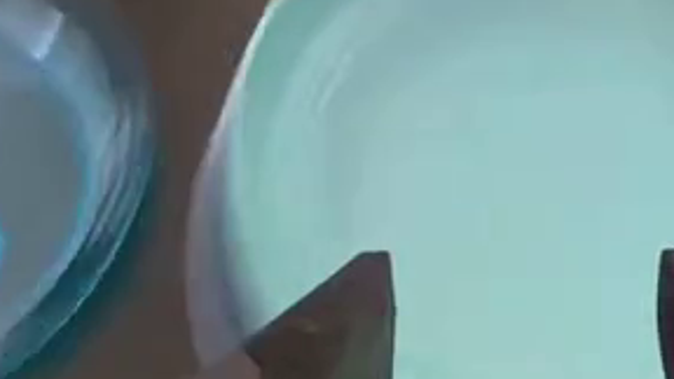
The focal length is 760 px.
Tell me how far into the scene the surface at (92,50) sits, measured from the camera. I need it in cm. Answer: About 28.8 cm.
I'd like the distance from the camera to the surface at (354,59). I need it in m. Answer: Close to 0.290 m.
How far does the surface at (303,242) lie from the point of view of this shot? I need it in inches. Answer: About 10.3 in from the camera.
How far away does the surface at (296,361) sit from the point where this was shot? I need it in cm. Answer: Approximately 7.4 cm.
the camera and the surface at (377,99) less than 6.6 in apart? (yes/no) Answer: no
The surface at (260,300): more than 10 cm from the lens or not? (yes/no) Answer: yes
